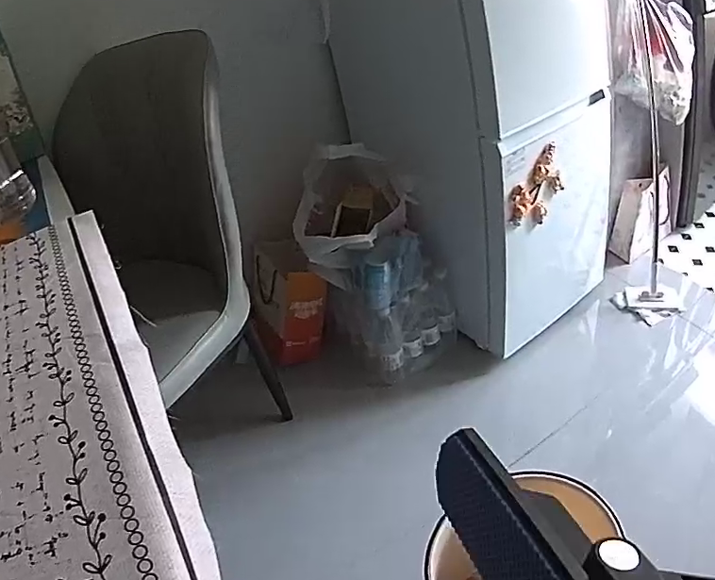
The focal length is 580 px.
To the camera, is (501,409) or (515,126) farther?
(501,409)

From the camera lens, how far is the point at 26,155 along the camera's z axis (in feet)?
3.378

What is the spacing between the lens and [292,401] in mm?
1401

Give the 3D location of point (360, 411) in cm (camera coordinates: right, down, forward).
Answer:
(1.4, 28.5, 135.3)

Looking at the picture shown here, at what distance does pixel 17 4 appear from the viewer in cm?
93.9

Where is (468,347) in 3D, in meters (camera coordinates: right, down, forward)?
(0.290, 0.146, 1.476)

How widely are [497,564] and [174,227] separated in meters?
1.106

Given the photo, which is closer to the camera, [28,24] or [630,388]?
[28,24]

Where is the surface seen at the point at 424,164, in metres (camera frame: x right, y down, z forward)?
(0.160, -0.280, 1.295)

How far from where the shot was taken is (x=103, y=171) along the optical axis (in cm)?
110.9

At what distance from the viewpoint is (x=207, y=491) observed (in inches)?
47.31

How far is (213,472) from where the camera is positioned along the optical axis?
124.5cm

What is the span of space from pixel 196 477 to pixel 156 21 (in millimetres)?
1037

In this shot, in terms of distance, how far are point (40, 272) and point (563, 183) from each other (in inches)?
42.75

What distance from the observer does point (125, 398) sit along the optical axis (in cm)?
43.9

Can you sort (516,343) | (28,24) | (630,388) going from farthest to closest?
(516,343)
(630,388)
(28,24)

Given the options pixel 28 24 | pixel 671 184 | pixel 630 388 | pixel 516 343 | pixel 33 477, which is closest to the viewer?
pixel 33 477

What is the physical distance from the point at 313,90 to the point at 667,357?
1.131 m

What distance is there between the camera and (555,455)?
1176 mm

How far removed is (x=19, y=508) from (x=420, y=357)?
3.781 feet

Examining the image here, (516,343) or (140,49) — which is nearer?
(140,49)

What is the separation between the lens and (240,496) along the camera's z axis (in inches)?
46.81

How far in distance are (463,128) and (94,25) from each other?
805 millimetres
